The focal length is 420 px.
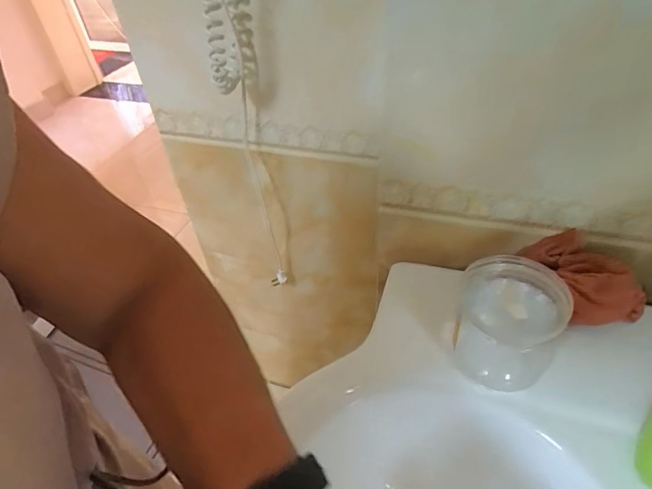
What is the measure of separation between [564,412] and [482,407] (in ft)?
0.256

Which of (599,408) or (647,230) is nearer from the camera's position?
(599,408)

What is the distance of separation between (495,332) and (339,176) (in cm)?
41.6

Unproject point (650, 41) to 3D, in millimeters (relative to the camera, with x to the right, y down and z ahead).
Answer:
(272, -170, 348)

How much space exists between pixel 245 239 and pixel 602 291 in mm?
670

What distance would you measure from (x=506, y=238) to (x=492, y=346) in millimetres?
170

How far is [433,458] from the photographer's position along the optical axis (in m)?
0.434

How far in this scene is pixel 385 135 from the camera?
674 millimetres

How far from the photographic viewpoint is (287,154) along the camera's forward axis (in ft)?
2.372

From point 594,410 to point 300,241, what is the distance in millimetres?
590

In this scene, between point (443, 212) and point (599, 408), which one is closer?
point (599, 408)

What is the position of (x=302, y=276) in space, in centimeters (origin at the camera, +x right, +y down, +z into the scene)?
(-5.3, 7.4, 95.2)

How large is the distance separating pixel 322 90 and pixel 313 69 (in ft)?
0.167

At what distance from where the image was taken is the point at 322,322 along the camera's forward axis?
3.493 ft

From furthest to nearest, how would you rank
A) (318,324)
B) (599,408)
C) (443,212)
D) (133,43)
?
(318,324), (133,43), (443,212), (599,408)

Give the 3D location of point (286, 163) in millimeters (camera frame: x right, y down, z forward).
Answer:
(-71, -143, 735)

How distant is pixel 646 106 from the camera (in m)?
0.410

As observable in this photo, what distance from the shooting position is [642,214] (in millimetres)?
490

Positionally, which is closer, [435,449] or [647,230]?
[435,449]

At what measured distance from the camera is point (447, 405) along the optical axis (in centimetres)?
44.7

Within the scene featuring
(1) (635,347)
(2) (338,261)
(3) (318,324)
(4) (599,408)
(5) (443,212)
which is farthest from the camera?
(3) (318,324)

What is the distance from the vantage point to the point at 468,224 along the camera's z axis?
572mm

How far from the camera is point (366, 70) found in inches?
28.88
